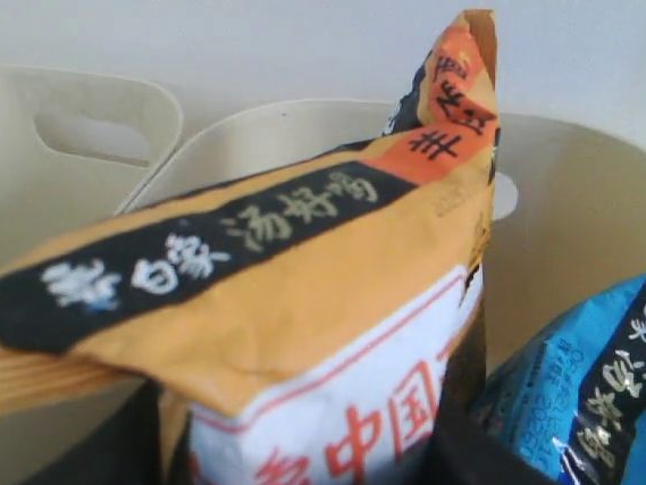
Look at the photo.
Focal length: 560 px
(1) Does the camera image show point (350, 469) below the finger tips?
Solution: yes
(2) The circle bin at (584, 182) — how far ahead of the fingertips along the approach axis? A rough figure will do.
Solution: approximately 0.10 meters
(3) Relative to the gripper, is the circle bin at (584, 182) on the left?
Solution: no
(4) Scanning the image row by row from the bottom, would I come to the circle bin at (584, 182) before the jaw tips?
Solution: no
